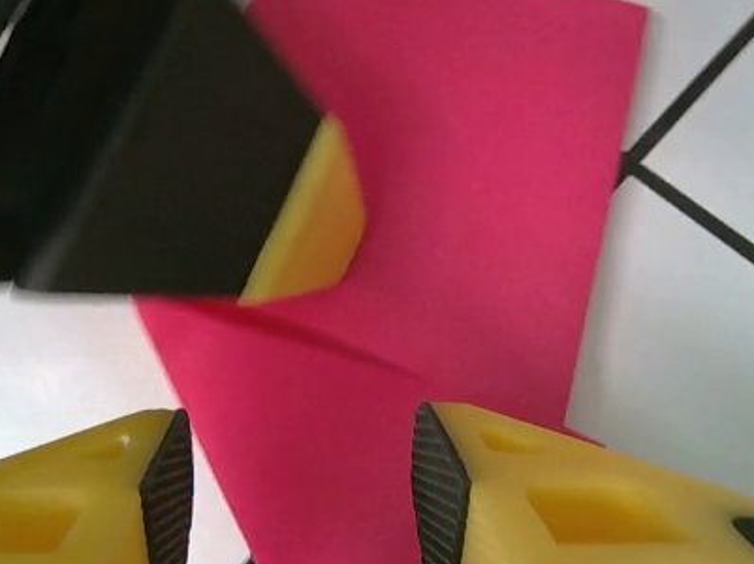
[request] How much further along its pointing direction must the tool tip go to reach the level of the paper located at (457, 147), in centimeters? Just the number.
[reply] 10
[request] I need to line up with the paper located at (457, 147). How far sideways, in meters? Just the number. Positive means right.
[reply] 0.04
